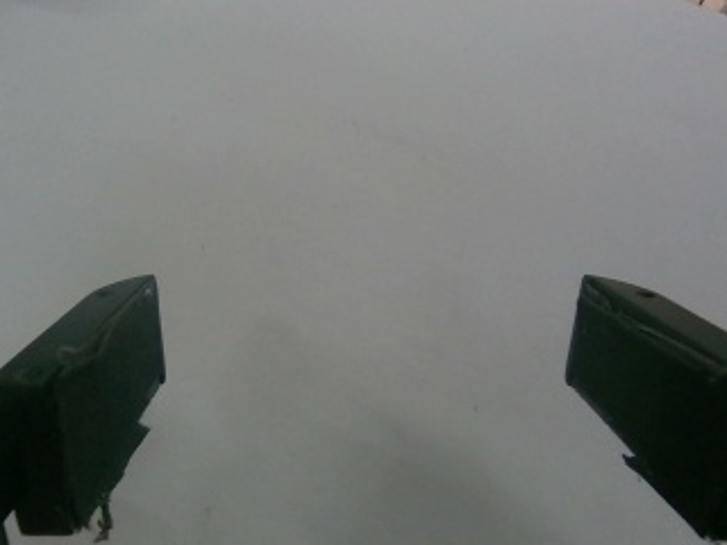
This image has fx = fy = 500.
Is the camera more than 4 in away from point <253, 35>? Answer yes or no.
Yes
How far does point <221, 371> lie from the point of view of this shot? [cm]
13.0 cm
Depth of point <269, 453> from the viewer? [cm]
12.3 cm
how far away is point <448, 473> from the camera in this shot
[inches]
5.2 in
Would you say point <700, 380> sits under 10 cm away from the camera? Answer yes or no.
Yes
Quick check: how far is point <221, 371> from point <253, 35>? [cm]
15.1 cm
